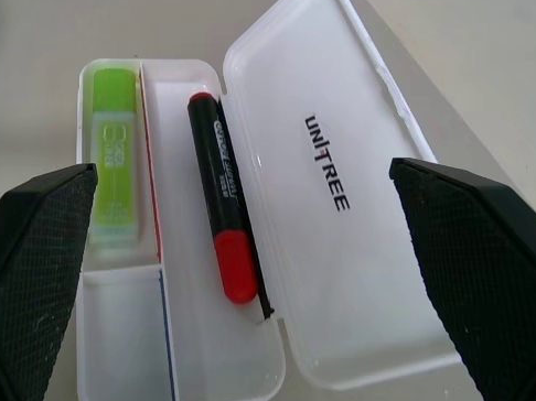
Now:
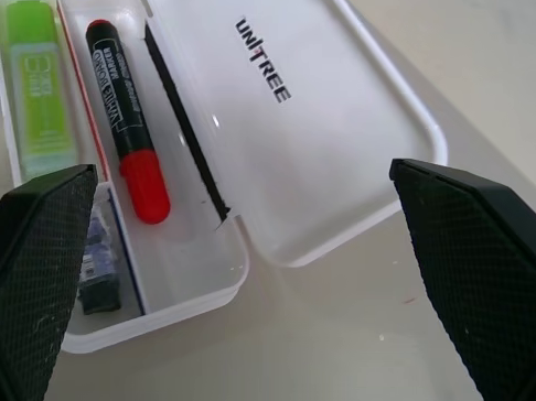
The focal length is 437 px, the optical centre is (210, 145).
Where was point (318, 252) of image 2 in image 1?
[359, 383]
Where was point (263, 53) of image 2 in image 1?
[328, 155]
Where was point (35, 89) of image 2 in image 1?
[109, 159]
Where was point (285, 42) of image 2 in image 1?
[351, 150]
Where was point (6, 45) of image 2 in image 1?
[89, 112]
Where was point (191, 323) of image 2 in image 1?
out of view
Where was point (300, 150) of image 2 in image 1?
[353, 267]
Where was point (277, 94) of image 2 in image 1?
[337, 201]
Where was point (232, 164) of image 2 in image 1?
[283, 262]
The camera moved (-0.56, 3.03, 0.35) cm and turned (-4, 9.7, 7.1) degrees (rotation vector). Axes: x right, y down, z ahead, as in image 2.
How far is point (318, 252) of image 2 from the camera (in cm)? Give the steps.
Match in image 1: (359, 383)
Lens distortion: small
Corrected for the turn = (359, 383) rotated by (4, -9.7, -7.1) degrees = (301, 321)
Shift in y = 321 − 252 = 69 px
Pixels from centre = 321 − 145 = 176 px
Depth = (focal length × move down − pixels from centre × move ahead) ÷ shift = (437 × 3.03 − 176 × 0.35) ÷ 69 = (1324.11 − 61.6) ÷ 69 = 1262.51 ÷ 69 = 18.3 cm
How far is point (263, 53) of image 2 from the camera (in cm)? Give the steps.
Match in image 1: (328, 155)
Lens distortion: small
Corrected for the turn = (328, 155) rotated by (4, -9.7, -7.1) degrees = (250, 115)
Shift in y = 115 − 53 = 62 px
Pixels from centre = 115 − 145 = -30 px
Depth = (focal length × move down − pixels from centre × move ahead) ÷ shift = (437 × 3.03 − (-30) × 0.35) ÷ 62 = (1324.11 − (-10.5)) ÷ 62 = 1334.61 ÷ 62 = 21.5 cm
